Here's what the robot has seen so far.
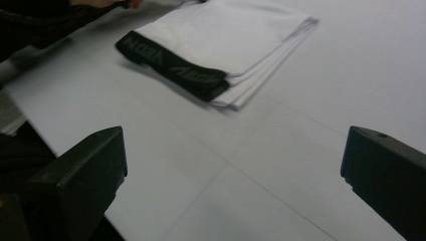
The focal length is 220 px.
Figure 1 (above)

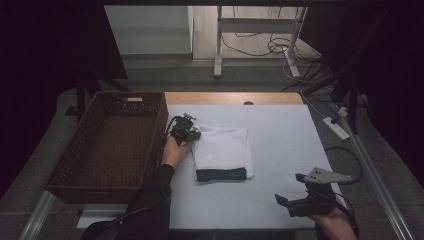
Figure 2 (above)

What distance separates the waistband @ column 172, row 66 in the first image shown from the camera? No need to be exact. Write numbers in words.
two hundred seventy millimetres
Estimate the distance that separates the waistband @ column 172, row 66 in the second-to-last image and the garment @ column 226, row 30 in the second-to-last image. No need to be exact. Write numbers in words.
one hundred twelve millimetres
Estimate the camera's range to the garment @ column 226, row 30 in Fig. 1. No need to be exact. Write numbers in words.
three hundred twenty-six millimetres
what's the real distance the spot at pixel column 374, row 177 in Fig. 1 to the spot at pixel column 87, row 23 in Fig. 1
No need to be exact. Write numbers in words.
four hundred fifty-eight millimetres
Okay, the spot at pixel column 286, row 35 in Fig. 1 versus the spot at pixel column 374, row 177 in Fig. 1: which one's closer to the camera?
the spot at pixel column 374, row 177 in Fig. 1
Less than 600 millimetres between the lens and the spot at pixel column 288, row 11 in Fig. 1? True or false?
true
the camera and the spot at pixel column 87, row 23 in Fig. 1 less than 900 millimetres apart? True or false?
true
